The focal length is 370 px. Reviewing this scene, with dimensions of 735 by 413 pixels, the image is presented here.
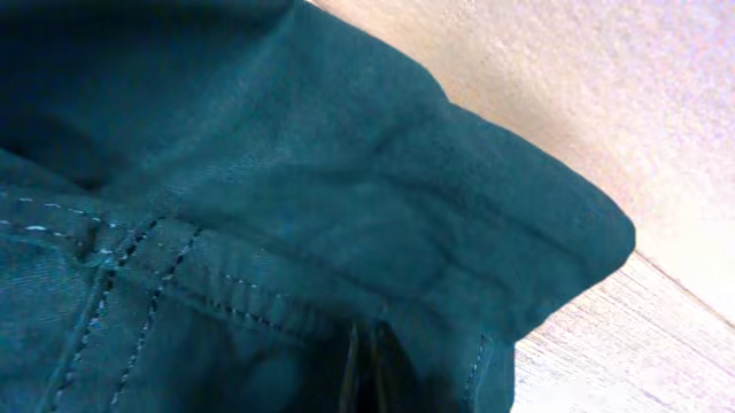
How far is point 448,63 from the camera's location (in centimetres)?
16.2

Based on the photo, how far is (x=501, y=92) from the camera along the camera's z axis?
16.6cm

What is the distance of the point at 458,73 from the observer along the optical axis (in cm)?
16.4

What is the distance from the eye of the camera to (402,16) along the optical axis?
15.5 cm

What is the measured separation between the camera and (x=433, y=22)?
157 millimetres
